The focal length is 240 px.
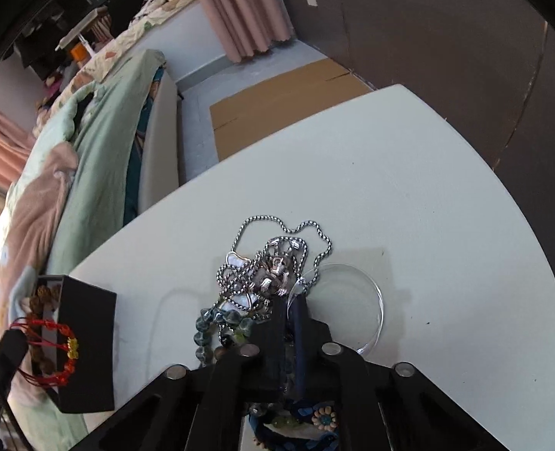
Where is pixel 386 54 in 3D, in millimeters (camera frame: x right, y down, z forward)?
(347, -578, 569)

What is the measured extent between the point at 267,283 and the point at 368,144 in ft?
0.380

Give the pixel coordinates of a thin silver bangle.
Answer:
(375, 310)

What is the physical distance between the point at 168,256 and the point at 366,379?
0.527 ft

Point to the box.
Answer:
(88, 345)

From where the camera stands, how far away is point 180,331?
0.460ft

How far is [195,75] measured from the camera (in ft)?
4.196

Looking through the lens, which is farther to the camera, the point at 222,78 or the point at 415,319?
the point at 222,78

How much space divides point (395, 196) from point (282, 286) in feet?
0.284

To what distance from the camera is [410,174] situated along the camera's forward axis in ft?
0.435

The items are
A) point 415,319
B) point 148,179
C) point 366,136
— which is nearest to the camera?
point 415,319

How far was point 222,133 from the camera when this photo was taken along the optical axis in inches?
37.25

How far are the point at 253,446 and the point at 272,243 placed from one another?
0.425 feet

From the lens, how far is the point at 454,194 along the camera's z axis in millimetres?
117

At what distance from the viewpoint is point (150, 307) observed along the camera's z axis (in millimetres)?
156

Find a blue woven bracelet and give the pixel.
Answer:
[303, 441]

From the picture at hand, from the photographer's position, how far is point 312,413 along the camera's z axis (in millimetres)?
86

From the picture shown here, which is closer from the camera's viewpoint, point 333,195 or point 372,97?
point 333,195

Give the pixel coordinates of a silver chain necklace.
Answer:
[279, 264]

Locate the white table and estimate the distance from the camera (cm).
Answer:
(418,210), 12.2 cm

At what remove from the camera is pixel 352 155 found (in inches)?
6.00

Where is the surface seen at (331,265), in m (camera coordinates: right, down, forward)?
(0.030, 0.022, 0.128)
